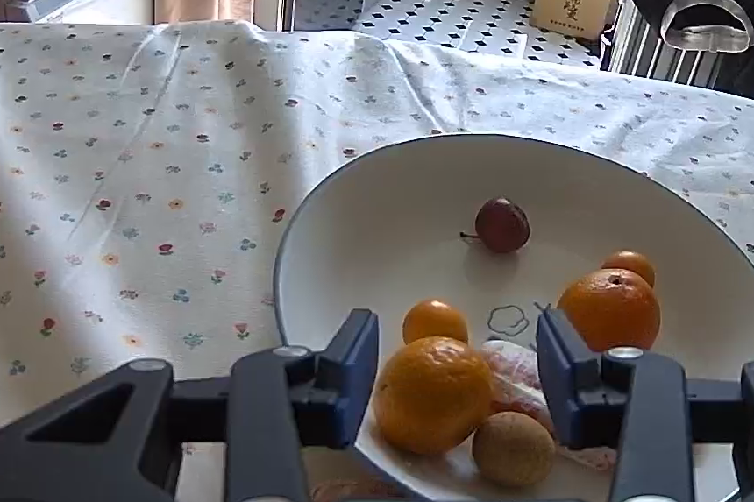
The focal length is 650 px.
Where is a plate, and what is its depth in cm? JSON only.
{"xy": [372, 239], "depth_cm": 26.9}
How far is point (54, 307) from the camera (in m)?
0.209
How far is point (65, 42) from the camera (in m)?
0.389
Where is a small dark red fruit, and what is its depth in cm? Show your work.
Pixel: (503, 227)
Edges: (480, 207), (522, 245)
Size in the image = sqrt((522 - 480)^2 + (245 - 207)^2) = 57 px
Physical size ≈ 2.6 cm
Distance from the camera = focal length * physical size / size in the image = 650 * 2.6 / 57 = 29.6 cm
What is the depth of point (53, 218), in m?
0.252
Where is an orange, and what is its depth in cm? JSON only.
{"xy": [435, 385], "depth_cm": 19.0}
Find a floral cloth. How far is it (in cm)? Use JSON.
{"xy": [65, 203], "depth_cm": 26.7}
